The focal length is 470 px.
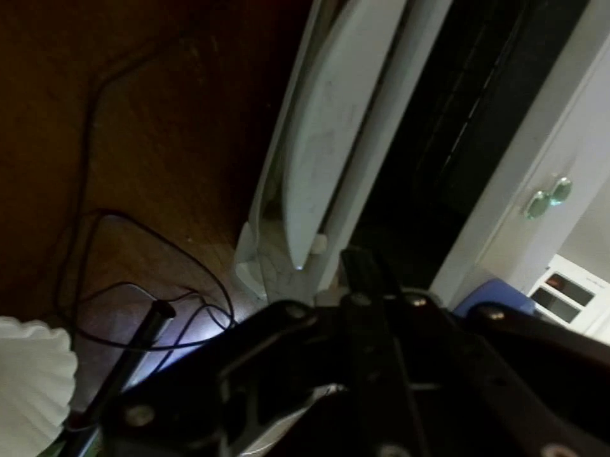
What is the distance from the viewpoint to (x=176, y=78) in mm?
307

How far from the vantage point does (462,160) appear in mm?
517

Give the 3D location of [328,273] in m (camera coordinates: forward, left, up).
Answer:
(0.228, -0.011, -0.022)

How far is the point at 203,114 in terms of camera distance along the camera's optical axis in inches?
13.30

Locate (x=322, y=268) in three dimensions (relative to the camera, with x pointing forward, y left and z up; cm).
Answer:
(23.0, -0.8, -2.0)

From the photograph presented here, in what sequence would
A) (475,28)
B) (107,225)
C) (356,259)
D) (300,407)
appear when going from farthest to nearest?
(475,28) → (107,225) → (356,259) → (300,407)

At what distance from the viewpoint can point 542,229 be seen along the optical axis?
0.35m

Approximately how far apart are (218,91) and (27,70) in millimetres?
129

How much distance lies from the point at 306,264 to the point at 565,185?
0.572ft

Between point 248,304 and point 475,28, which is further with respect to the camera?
point 248,304

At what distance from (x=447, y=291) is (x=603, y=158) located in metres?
0.17

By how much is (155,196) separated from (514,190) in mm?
243

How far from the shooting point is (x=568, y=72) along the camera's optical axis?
0.739 ft

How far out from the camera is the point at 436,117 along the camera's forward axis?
0.51 meters

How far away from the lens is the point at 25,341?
11.73 inches

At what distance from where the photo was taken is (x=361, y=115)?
19.3 cm

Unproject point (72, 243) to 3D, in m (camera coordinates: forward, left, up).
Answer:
(0.320, 0.165, -0.011)

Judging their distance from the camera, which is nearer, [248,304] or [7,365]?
[7,365]

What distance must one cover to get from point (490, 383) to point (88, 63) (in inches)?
10.50

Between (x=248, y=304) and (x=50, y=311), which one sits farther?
(x=248, y=304)

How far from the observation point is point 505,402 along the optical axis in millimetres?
83

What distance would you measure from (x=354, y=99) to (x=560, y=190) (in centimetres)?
17.8

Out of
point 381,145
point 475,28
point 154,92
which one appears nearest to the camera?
point 381,145
